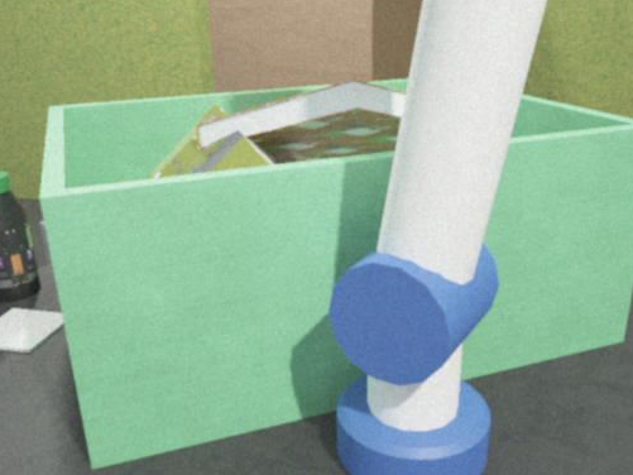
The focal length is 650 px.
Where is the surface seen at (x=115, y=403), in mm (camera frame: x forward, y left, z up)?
(379, 117, -97)

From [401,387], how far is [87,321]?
17.5 centimetres

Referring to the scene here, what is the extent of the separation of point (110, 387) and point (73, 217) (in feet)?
0.34

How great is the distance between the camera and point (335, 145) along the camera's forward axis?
1.806 feet

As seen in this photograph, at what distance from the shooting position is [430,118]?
0.965 ft

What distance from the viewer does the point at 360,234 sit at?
15.67 inches

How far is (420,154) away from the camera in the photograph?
0.30 metres

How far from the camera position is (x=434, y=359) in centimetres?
32.1

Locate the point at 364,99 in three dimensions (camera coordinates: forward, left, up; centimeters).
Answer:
(42.1, -3.1, 8.9)

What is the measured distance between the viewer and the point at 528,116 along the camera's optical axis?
566mm

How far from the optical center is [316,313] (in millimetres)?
406

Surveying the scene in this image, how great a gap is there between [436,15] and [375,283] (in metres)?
0.13

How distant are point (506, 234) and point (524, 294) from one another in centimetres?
5.3

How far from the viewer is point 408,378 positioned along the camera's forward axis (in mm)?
333

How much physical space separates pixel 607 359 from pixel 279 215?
28.4 centimetres

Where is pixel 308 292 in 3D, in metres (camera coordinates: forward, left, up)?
(0.399, 0.004, -0.034)

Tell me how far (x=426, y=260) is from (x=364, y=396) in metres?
0.11

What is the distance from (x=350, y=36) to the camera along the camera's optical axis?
218.6 centimetres
